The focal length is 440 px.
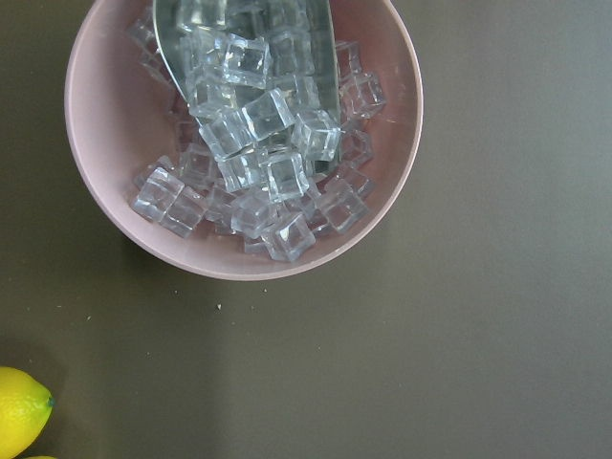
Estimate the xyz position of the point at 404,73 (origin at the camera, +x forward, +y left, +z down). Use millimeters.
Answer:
(266, -59, -93)

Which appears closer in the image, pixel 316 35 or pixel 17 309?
pixel 316 35

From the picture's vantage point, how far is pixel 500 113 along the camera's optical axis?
0.358 m

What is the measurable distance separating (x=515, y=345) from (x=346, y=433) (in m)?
0.154

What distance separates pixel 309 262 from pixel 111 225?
17.7 cm

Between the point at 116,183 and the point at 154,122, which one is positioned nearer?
the point at 116,183

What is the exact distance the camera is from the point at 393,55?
0.271m

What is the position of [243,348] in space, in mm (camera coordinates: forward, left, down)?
(347, 50, 95)

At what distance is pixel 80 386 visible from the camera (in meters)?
0.340

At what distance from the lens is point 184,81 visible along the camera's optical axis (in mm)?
261

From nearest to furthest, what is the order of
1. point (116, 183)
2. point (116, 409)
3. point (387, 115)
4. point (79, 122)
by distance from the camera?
1. point (79, 122)
2. point (116, 183)
3. point (387, 115)
4. point (116, 409)

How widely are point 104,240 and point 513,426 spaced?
358 millimetres

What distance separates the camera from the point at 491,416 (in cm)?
35.8

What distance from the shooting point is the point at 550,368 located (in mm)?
361

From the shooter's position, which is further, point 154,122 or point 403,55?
point 154,122

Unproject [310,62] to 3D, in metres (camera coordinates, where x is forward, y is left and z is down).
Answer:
(0.263, -0.002, -0.098)

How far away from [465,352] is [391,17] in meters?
0.257

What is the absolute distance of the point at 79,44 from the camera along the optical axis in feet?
0.803

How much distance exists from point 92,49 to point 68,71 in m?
0.021

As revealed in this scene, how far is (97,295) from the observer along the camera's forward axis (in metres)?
0.341

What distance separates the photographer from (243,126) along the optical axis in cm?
25.7

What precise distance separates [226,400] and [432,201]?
0.227m

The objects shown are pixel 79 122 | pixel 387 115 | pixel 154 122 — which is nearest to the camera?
pixel 79 122
